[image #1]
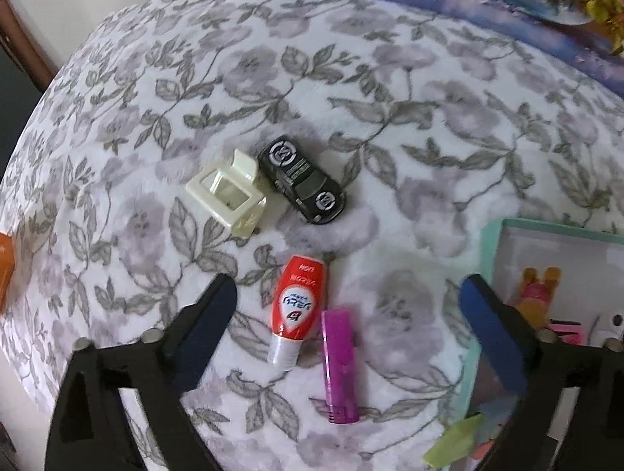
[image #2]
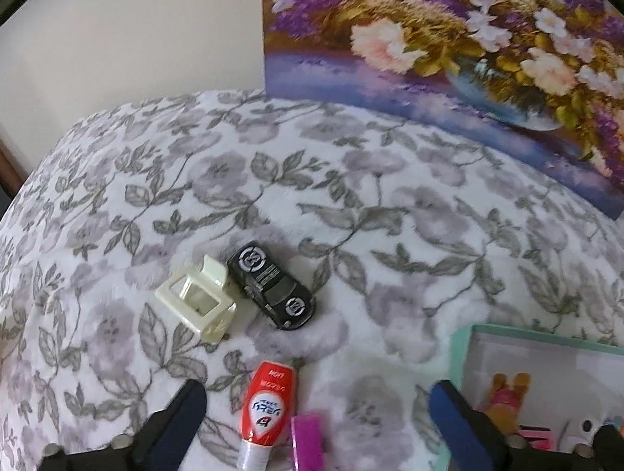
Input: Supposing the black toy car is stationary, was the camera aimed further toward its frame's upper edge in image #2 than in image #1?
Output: yes
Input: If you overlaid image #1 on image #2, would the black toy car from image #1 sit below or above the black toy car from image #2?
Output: above
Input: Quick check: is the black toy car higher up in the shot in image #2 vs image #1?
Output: no
